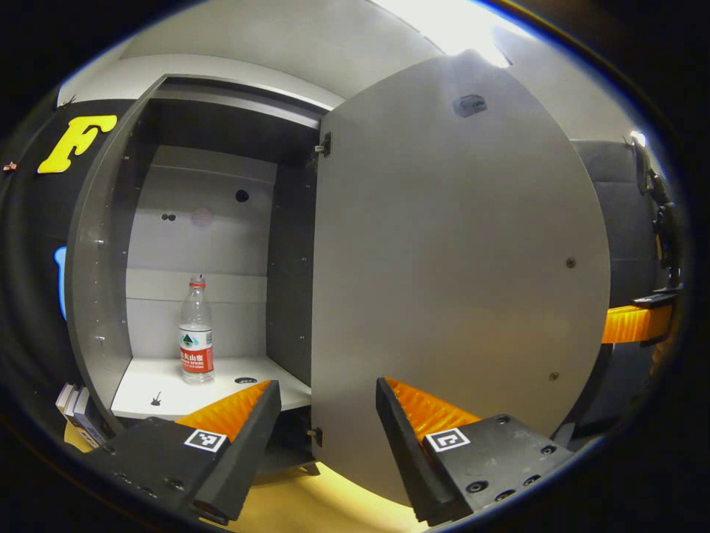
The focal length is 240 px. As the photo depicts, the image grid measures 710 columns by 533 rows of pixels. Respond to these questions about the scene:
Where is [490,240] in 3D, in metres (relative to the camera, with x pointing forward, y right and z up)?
(0.171, 0.112, 0.024)

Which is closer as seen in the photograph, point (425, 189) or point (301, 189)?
point (425, 189)

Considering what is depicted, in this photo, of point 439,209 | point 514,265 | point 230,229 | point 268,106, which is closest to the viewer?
point 514,265

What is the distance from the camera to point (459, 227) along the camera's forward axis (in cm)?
19.3

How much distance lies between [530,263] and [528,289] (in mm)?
22

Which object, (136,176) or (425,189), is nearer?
(425,189)

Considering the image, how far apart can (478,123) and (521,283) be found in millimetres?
169

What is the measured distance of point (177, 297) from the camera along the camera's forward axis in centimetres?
42.7

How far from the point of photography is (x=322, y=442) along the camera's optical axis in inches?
12.25

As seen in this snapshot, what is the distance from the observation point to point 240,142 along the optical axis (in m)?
0.458

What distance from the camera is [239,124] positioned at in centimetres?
37.0

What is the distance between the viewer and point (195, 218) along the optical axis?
46.9 centimetres

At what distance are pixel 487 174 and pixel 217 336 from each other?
61.7 cm

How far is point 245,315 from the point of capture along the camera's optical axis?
0.534 meters

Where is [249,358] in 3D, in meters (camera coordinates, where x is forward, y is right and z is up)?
(0.509, -0.259, -0.265)

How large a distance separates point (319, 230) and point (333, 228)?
3.5 cm

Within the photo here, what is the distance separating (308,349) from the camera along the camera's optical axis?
1.272 feet

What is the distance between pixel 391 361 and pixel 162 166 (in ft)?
2.271

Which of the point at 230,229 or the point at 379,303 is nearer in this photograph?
the point at 379,303

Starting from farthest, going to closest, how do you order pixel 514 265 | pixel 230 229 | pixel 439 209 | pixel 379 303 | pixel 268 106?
pixel 230 229 → pixel 268 106 → pixel 379 303 → pixel 439 209 → pixel 514 265

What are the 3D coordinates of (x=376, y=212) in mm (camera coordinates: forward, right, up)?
(274, 26, 72)

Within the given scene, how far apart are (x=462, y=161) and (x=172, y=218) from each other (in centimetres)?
58.9

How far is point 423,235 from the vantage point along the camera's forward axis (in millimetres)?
222
